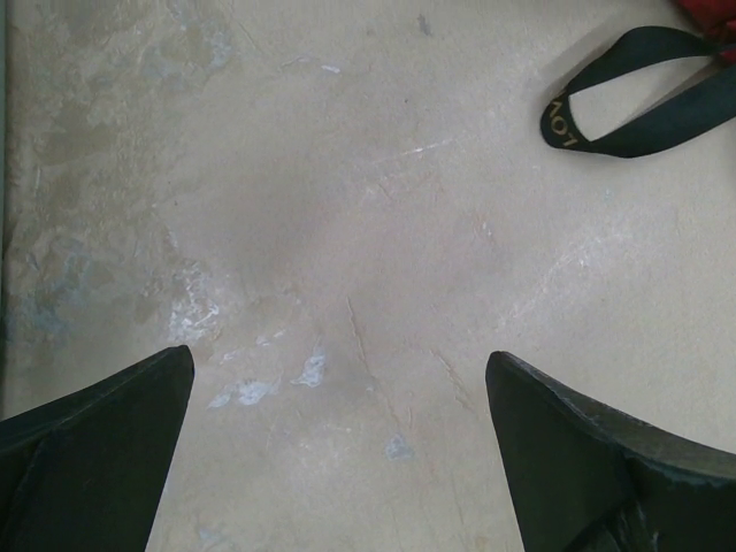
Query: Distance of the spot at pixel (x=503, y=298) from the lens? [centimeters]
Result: about 28.6 cm
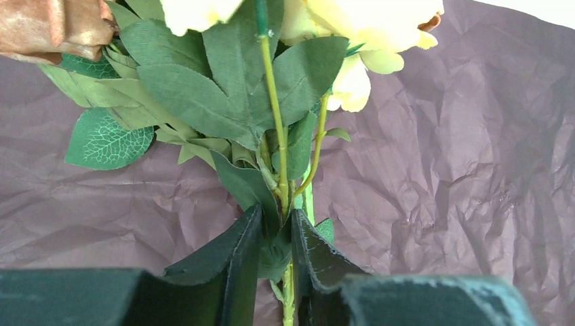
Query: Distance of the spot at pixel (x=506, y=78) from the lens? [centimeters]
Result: about 20.5 cm
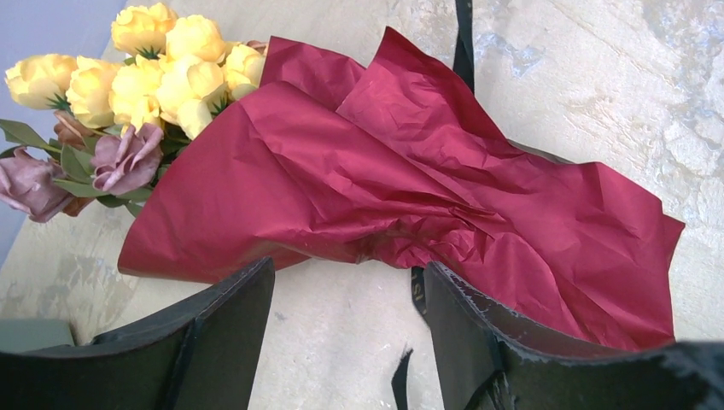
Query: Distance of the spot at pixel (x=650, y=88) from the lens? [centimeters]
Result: about 28.2 cm
